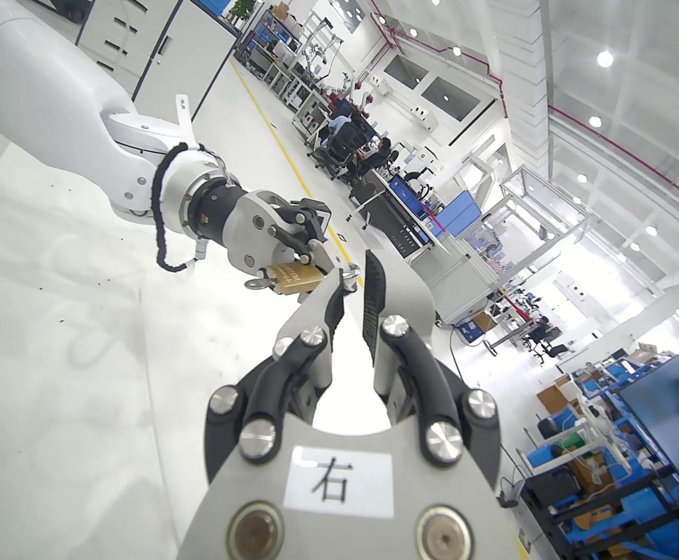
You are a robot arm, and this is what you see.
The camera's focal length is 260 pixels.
d_depth(the point at column 388, row 18, the padlock at pixel column 293, row 278): 220.2 inches
d_depth(the point at column 200, row 448, the key at pixel column 256, row 283): 1.4 inches
d_depth(the point at column 573, row 171, the point at column 427, row 268): 65.8 inches
dist the padlock at pixel column 293, row 278 to the key at pixel column 256, row 283: 1.5 inches
closer: the point at column 205, row 339 or the point at column 346, row 370: the point at column 205, row 339
